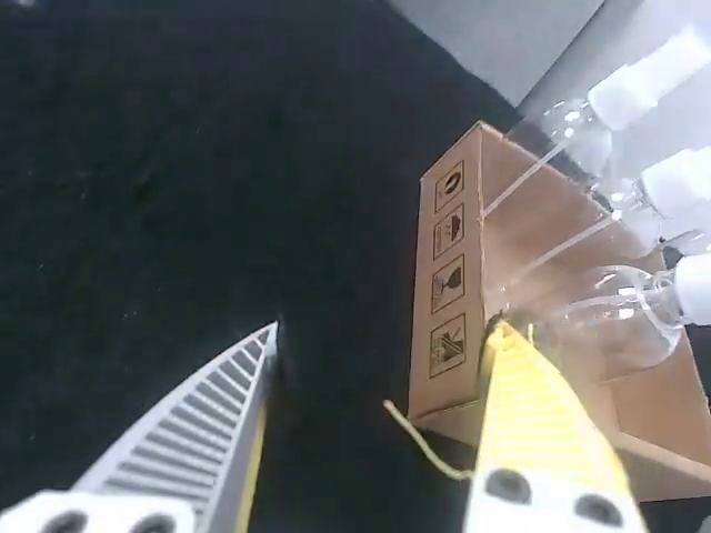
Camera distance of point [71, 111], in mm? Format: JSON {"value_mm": 217}
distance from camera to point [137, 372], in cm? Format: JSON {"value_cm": 18}
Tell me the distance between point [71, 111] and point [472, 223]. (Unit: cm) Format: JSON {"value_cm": 18}
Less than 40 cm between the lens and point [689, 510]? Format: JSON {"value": true}
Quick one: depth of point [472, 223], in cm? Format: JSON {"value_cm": 24}
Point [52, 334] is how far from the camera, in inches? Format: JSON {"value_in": 7}
